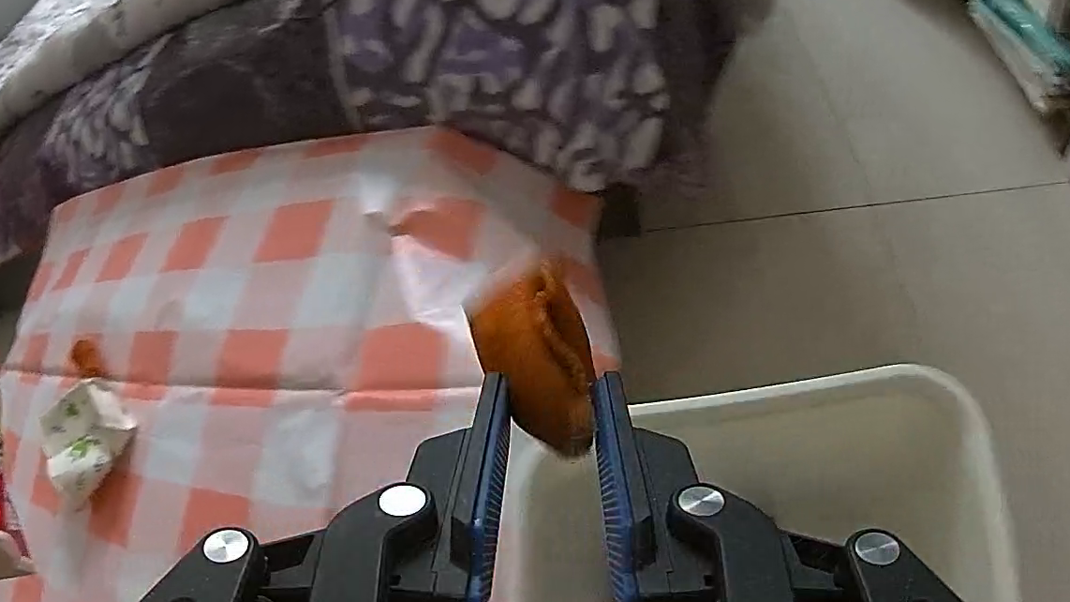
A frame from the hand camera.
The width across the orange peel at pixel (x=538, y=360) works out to 0.8 in.
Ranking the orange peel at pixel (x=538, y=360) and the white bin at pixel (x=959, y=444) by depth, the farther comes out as the white bin.
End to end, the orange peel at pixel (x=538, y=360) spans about 1.6 in.
